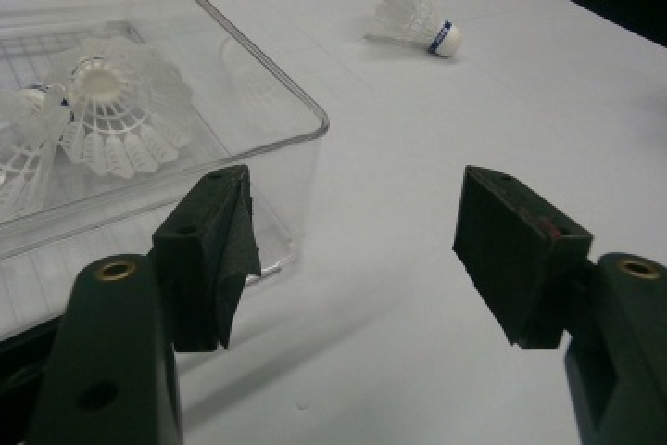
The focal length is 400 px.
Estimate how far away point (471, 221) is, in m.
0.104
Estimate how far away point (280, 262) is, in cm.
18.1
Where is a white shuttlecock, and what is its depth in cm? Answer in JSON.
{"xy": [126, 134], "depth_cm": 22.0}
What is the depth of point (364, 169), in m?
0.242
